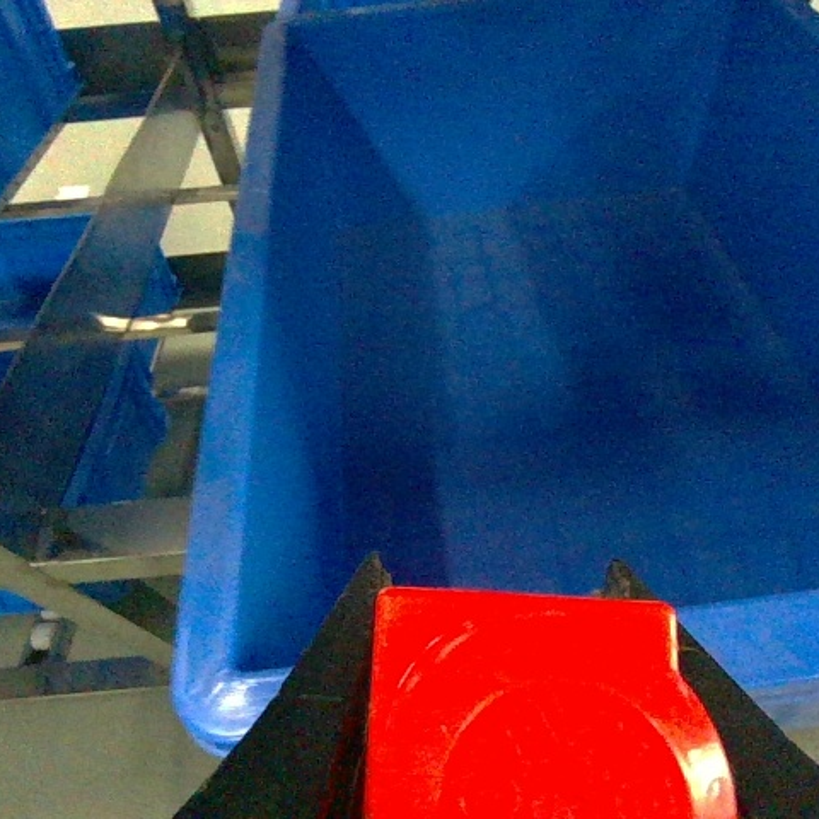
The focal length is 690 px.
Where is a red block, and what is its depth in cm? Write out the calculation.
Pixel: (529, 707)
Endpoints: (369, 702), (700, 702)
Size in pixels = 700 - 369 = 331 px
True size ~ 3.1 cm
Depth = focal length * true size / size in pixels = 690 * 3.1 / 331 = 6.5 cm
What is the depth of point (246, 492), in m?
0.219
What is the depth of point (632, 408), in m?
0.449
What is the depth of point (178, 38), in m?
0.854
